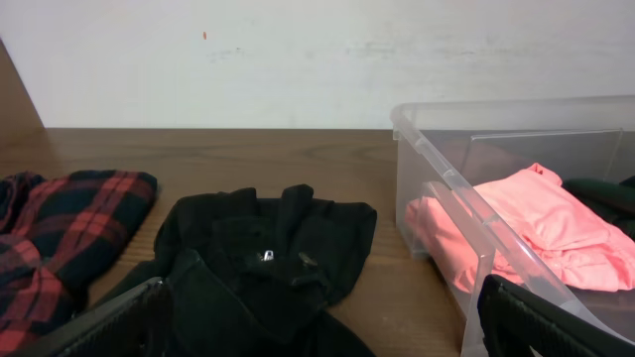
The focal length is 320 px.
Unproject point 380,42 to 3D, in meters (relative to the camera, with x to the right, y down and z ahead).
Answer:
(0.100, -0.227, 0.529)

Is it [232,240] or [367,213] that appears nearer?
[232,240]

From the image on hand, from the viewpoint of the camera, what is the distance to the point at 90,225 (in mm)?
313

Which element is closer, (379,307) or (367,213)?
(379,307)

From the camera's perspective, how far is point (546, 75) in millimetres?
553

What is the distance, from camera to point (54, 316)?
0.770 ft

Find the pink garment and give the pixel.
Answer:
(525,228)

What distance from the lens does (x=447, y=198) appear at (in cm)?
22.4

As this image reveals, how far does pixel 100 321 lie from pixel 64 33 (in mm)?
653

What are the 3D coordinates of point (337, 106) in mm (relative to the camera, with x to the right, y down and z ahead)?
(32, -132, 585)

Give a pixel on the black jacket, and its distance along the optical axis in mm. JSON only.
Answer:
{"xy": [268, 259], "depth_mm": 244}

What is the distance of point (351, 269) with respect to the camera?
0.943 feet

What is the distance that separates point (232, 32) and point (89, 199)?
33.5 centimetres

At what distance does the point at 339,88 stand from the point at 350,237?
35.0 centimetres

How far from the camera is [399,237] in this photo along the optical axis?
1.161 feet

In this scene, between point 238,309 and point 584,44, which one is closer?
point 238,309

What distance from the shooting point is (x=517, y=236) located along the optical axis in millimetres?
165

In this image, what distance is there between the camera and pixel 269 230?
0.27m

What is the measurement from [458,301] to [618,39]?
561 millimetres
